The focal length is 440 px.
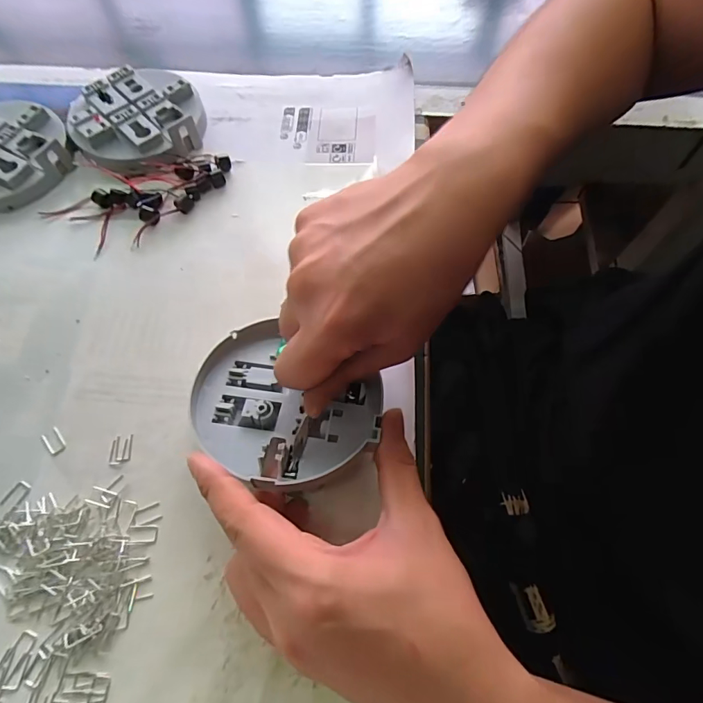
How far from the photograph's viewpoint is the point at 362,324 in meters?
0.195

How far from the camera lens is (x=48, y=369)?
27.9 cm

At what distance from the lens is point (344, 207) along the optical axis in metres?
0.210

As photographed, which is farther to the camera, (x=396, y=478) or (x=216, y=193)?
(x=216, y=193)

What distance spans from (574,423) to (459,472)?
0.106 meters

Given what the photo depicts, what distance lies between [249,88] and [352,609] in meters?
0.403

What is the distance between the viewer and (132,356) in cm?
28.4

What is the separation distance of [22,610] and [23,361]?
0.144 meters

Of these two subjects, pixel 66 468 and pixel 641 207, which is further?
pixel 641 207

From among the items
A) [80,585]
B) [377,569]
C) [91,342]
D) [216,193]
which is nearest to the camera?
[377,569]

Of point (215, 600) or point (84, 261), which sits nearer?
point (215, 600)

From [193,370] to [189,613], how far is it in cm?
13.7

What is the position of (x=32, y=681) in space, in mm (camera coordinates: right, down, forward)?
(-154, 159, 212)

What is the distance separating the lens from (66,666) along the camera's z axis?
214 millimetres

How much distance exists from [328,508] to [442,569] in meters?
0.078

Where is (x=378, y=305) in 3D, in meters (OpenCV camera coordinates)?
(0.012, -0.020, 0.194)

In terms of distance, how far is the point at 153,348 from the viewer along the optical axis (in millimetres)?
287

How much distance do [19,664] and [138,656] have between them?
0.187ft

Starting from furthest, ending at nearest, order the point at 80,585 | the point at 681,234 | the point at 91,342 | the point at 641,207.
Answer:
1. the point at 641,207
2. the point at 681,234
3. the point at 91,342
4. the point at 80,585

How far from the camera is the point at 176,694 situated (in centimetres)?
21.1

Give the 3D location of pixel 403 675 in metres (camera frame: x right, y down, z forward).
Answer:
(0.020, 0.125, 0.170)

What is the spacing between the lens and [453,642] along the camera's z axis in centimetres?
17.0

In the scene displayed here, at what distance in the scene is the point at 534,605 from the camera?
340 millimetres
